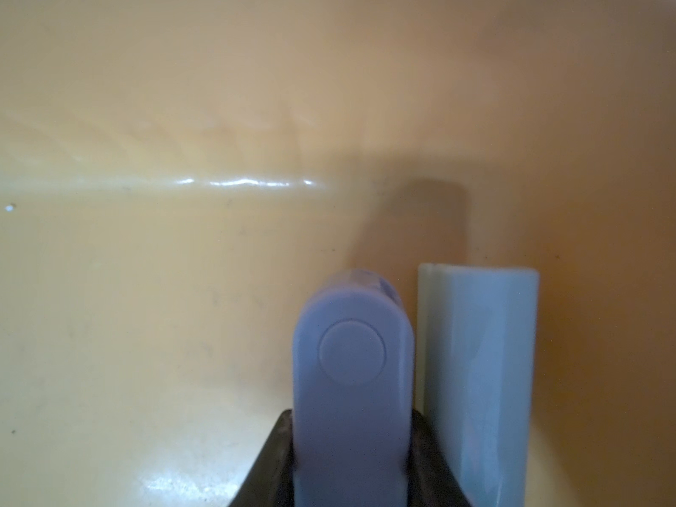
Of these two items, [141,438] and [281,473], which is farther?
[141,438]

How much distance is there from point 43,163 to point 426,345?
15.6cm

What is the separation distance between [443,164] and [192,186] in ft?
0.327

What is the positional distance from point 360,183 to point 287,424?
0.270 ft

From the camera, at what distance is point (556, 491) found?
0.367 feet

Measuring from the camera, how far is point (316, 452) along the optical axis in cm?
7.0

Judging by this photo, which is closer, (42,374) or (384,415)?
(384,415)

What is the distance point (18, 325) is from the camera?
0.387 ft

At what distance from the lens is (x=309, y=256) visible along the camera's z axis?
0.114 m

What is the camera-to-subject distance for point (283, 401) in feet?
0.373

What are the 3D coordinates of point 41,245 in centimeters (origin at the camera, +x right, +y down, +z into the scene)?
(-11.8, -0.3, 11.7)

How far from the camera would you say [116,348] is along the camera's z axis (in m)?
0.116

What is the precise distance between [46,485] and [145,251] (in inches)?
3.85

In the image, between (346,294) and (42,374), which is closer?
(346,294)

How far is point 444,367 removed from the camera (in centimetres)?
7.8

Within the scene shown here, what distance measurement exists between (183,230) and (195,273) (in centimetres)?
1.7

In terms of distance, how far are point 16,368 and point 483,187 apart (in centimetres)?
20.1

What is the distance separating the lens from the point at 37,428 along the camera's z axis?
0.385 feet

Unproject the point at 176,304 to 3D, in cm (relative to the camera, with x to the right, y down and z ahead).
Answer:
(-6.4, 1.9, 11.5)

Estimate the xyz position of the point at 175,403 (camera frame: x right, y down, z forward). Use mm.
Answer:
(-65, 56, 115)

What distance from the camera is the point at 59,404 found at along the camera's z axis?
0.384 feet
